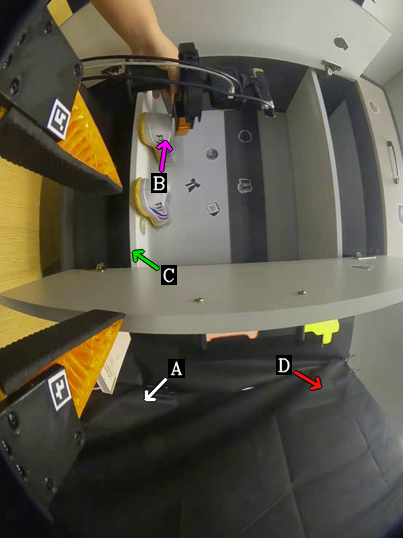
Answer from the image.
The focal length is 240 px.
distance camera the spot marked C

0.404m

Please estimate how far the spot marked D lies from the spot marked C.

1.089m

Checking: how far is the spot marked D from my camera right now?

0.874m

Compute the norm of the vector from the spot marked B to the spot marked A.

1.059m

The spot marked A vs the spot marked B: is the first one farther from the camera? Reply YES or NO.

YES

